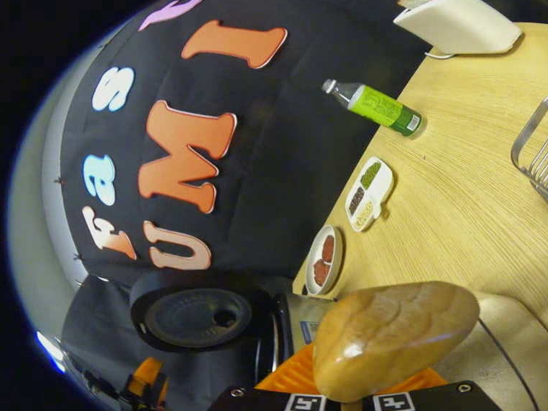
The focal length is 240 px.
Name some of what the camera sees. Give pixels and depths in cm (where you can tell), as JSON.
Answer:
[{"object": "green bottle", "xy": [378, 108], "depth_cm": 32.6}, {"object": "wooden table", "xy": [497, 201], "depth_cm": 15.7}, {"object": "rice cooker", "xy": [276, 332]}, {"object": "white toaster", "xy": [457, 20]}, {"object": "clear rice container", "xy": [519, 357]}, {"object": "small oval dish", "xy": [323, 260], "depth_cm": 61.2}]

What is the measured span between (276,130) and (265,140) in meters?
0.043

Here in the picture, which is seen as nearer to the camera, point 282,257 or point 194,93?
point 194,93

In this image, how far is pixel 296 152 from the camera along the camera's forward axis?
645mm

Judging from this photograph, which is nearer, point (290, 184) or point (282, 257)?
point (290, 184)

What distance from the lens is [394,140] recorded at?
17.33 inches

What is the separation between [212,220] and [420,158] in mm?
667

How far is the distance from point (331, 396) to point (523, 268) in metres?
0.205

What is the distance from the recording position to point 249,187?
0.717m

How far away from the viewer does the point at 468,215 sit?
198 millimetres

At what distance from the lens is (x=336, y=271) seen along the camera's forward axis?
0.499 m

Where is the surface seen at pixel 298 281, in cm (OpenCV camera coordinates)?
(8.6, 33.5, 86.4)

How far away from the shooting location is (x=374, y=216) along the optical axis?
1.358ft

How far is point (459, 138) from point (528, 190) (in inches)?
6.16

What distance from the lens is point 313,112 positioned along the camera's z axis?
576mm

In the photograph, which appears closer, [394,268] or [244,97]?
[394,268]

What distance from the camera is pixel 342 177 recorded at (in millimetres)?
669

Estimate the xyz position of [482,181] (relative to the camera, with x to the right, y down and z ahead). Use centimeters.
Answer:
(23.4, -4.1, 18.6)
